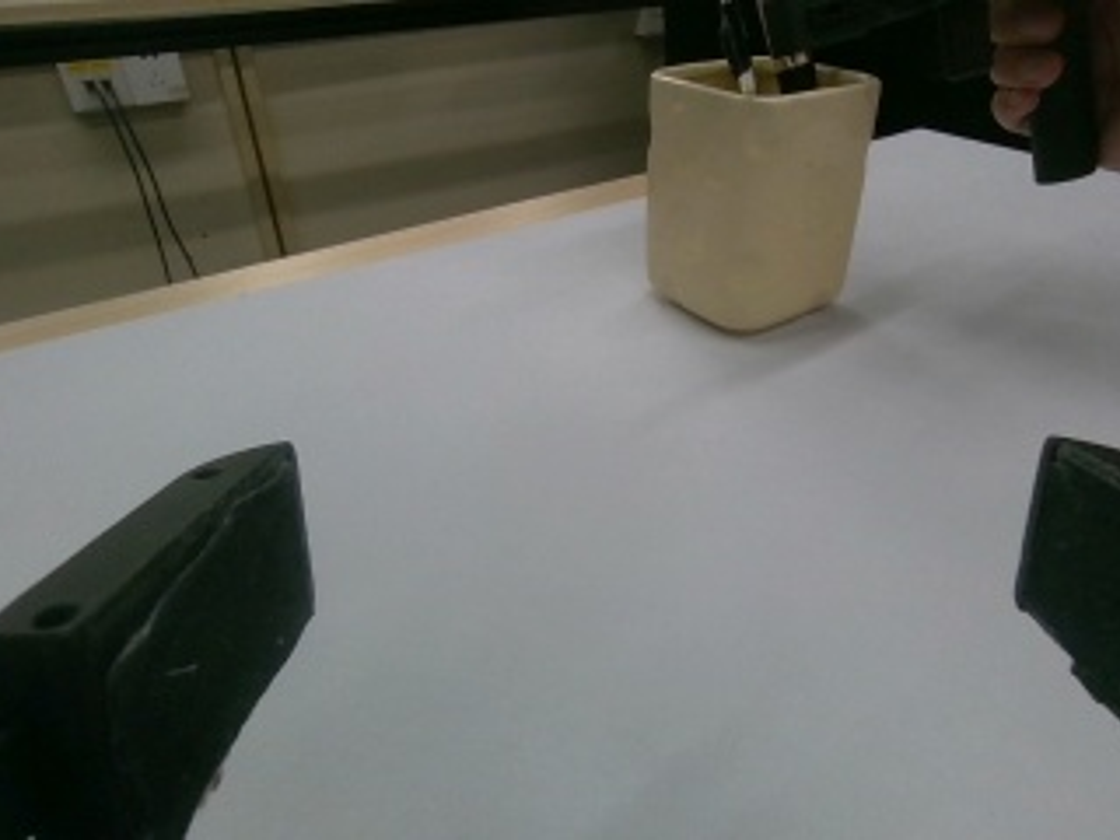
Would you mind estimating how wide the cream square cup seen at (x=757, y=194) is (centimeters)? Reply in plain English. 9.7cm wide.
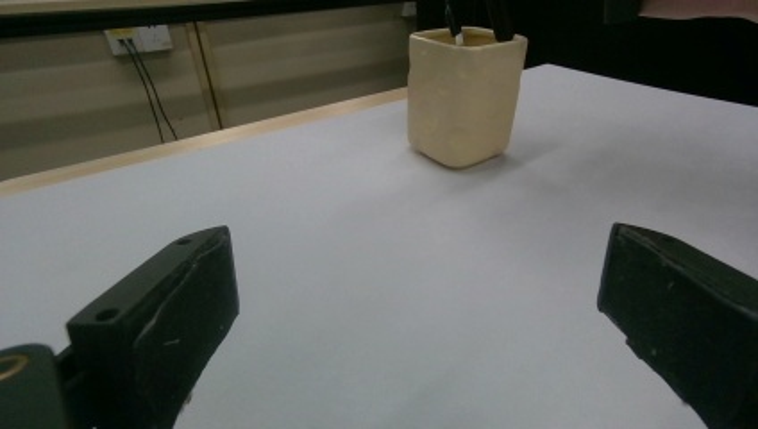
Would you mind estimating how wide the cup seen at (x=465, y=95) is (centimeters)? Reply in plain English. 9.8cm wide.
